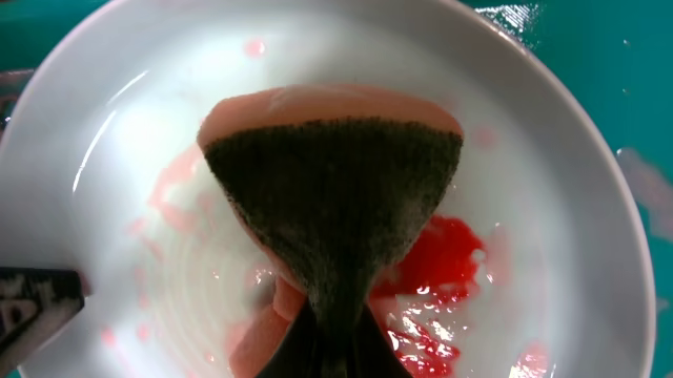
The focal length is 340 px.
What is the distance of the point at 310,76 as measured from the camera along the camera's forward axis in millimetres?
99

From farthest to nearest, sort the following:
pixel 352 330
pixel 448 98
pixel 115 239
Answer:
pixel 115 239
pixel 448 98
pixel 352 330

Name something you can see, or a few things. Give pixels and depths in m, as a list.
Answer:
- light blue plate [526, 125]: 0.090 m
- sponge [331, 200]: 0.073 m

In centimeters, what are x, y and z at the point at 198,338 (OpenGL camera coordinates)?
(-4.9, -5.5, -12.4)

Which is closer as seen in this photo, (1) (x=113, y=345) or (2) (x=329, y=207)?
(2) (x=329, y=207)

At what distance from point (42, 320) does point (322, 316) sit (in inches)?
4.04

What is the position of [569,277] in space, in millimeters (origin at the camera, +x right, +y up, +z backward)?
(67, -26, -96)

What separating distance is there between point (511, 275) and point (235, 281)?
0.09 metres

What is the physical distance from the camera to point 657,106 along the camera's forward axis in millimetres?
88

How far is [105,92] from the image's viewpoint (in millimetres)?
104

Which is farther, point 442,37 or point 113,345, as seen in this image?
point 113,345

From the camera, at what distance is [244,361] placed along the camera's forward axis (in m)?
0.12

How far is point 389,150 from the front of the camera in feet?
0.24

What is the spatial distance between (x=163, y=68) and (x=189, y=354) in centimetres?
10.1

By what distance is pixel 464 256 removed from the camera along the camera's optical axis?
102mm

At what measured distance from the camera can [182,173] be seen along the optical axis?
113mm

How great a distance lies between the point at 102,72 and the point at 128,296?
80 mm

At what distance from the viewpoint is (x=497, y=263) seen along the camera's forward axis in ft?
0.33
